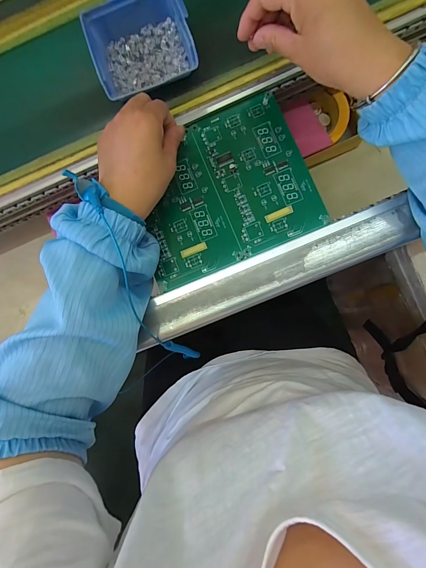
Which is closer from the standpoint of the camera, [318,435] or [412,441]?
[412,441]

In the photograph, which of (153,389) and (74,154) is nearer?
(74,154)

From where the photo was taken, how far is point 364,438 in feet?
0.85

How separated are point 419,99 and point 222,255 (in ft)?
0.71

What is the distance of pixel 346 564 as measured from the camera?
0.19 meters

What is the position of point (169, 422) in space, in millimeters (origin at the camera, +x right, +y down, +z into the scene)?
(-63, 202, 446)

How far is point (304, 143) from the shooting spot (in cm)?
40.6

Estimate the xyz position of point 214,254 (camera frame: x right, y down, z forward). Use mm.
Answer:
(1, -33, 344)

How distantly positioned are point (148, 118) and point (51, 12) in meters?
0.27

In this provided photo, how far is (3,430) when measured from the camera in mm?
249

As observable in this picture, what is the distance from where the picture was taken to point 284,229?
1.116 feet

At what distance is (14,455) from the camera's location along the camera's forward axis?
0.25m

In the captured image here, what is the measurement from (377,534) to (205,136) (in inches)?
15.17

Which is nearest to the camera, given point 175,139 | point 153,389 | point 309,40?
point 309,40

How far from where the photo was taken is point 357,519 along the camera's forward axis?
190 mm

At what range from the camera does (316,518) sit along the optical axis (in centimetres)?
18.7

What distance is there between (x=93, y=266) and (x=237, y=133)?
227mm

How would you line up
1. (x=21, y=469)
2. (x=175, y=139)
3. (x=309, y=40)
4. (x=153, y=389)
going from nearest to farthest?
(x=21, y=469) → (x=309, y=40) → (x=175, y=139) → (x=153, y=389)

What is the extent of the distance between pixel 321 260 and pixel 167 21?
328 millimetres

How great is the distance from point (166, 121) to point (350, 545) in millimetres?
379

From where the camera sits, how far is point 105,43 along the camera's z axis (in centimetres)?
35.6

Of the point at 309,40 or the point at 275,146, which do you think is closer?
the point at 309,40

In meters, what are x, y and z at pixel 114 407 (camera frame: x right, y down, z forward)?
(-0.176, 0.219, 0.543)
